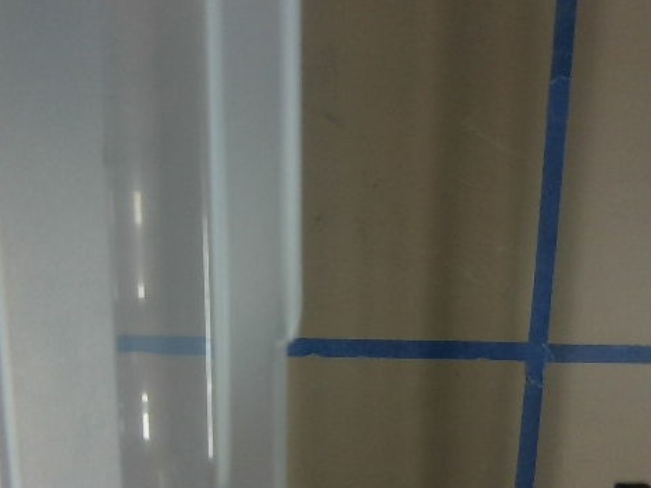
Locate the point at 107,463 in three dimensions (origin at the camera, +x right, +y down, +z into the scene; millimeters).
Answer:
(-114, 115, 342)

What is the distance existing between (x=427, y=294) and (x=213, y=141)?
0.129 metres

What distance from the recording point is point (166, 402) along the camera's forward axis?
337mm

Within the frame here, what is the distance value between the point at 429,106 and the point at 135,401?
0.688 ft

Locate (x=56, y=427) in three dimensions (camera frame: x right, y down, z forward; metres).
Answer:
(-0.139, 0.095, 0.340)

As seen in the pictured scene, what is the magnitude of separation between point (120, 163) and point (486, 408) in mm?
222

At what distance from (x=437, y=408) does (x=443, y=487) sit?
46mm

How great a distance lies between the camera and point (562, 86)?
307 millimetres

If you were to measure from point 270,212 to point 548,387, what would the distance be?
6.73 inches

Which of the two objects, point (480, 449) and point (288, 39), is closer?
point (288, 39)

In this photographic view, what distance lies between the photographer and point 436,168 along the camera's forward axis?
12.41 inches

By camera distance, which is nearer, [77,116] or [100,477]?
[77,116]

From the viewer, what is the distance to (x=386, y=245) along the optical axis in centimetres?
32.2

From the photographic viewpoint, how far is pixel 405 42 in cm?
30.6

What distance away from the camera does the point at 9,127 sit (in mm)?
315

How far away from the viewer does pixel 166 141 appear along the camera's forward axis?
315mm

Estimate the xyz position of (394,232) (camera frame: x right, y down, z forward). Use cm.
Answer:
(3.4, -0.6, 32.1)

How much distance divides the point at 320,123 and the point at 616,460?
239 mm

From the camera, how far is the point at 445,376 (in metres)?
0.332

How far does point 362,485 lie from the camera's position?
0.343 m

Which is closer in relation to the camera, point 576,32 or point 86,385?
point 576,32
